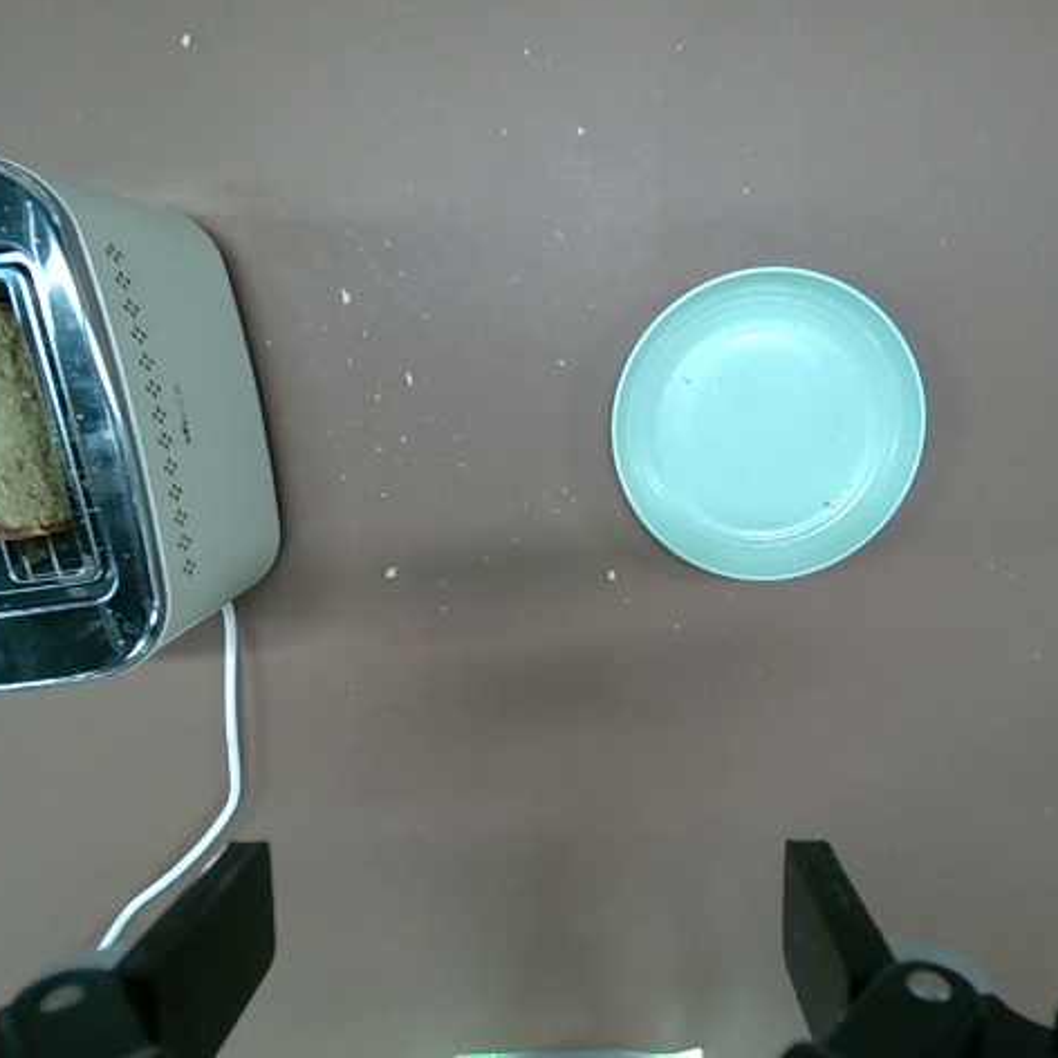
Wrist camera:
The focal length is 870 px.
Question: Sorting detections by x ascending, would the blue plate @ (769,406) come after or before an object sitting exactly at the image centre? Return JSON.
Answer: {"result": "after"}

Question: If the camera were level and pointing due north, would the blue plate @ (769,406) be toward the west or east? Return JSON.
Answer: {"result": "east"}

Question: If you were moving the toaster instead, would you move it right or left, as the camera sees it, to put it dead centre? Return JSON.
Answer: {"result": "right"}

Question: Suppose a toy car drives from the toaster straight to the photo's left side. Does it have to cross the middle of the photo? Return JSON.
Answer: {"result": "no"}

